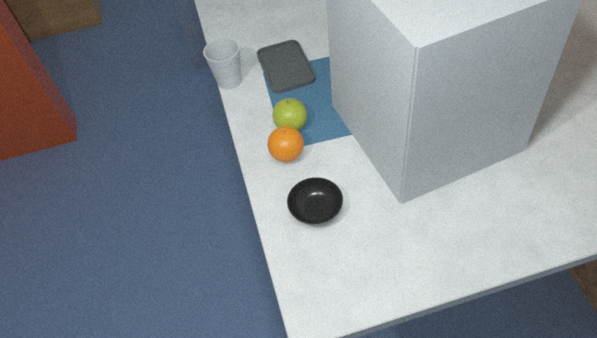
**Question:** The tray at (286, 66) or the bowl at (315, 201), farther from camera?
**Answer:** the tray

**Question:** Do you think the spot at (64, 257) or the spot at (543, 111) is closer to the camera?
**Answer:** the spot at (543, 111)

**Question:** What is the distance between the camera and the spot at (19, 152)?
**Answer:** 88.2 inches

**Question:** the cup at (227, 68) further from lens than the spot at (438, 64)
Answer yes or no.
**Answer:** yes

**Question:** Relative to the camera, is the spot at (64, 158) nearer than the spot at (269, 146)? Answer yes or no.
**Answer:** no

